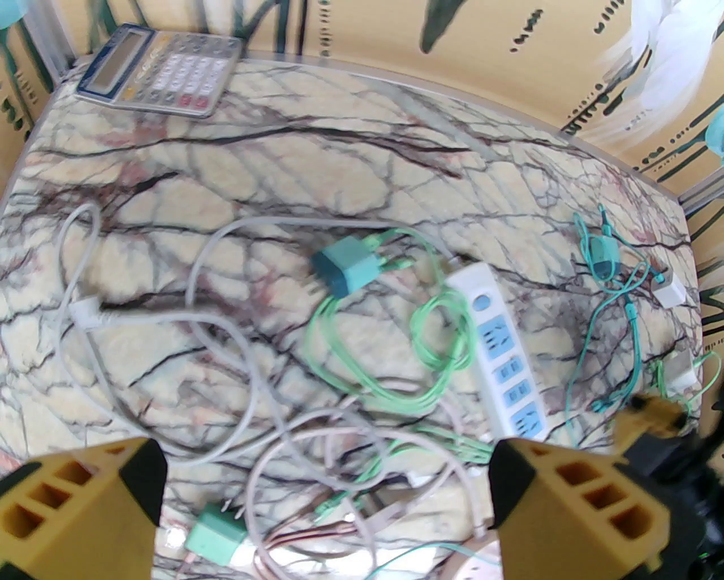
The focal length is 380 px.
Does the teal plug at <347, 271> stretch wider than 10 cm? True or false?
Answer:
False.
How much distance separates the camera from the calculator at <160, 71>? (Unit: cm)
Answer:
35.1
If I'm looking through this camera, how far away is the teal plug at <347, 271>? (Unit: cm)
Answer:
29.8
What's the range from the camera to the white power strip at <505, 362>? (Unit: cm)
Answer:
30.7
